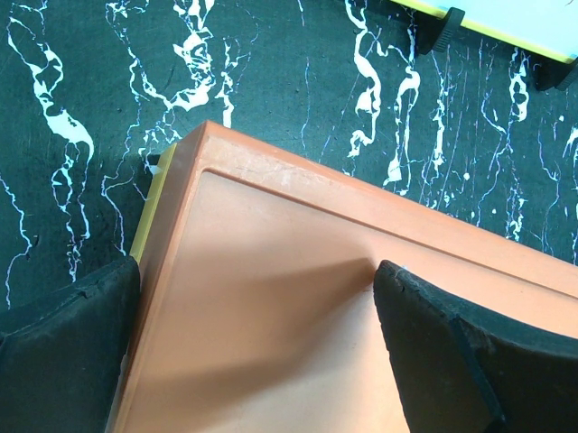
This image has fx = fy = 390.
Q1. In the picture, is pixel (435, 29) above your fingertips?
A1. yes

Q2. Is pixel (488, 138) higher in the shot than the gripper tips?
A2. yes

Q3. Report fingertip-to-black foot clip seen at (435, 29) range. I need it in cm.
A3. 26.5 cm

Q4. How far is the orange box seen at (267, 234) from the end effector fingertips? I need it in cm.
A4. 2.0 cm

